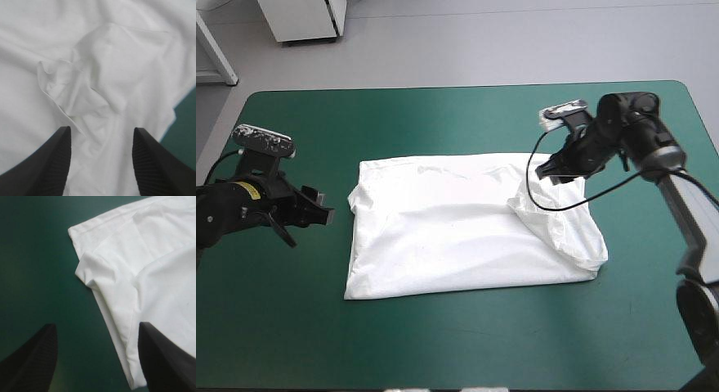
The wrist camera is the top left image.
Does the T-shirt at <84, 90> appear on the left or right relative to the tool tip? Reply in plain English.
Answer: The T-shirt at <84, 90> lies to the gripper's left.
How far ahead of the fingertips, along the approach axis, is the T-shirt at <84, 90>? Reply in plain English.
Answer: The fingertips would come level with the T-shirt at <84, 90> after a forward move of 5 in.
